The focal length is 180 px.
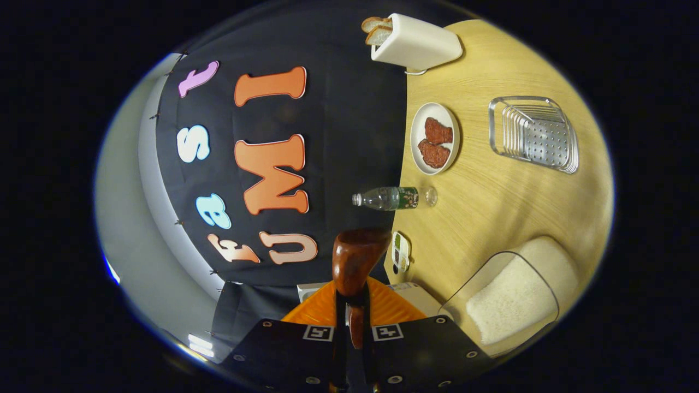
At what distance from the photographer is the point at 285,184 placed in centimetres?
69.3

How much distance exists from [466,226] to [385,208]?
0.202 metres

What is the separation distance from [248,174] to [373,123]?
55.7cm

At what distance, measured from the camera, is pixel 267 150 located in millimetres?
605

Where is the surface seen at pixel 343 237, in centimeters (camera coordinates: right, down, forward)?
(-0.3, 2.3, 9.4)

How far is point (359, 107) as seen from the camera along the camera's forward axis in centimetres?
56.4

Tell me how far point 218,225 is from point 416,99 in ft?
3.702

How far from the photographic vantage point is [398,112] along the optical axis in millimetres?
581

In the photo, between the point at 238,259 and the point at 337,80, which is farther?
the point at 238,259

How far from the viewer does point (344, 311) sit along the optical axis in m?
0.087

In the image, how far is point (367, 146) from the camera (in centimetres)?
65.2

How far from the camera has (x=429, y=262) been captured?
1.567 feet

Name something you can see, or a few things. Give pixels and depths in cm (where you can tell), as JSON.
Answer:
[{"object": "rice cooker", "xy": [415, 295]}, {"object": "wooden table", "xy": [491, 207], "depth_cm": 24.6}, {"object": "white toaster", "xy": [415, 41]}, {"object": "small divided dish", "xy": [401, 252], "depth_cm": 66.6}, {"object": "water bottle", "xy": [390, 198]}, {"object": "metal rack", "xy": [532, 134]}]

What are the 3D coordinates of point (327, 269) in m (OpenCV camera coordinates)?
(-0.144, 0.504, 1.054)

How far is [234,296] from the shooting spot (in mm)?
954

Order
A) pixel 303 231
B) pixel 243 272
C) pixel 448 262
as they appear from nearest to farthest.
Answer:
1. pixel 448 262
2. pixel 303 231
3. pixel 243 272

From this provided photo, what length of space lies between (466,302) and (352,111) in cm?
75.3
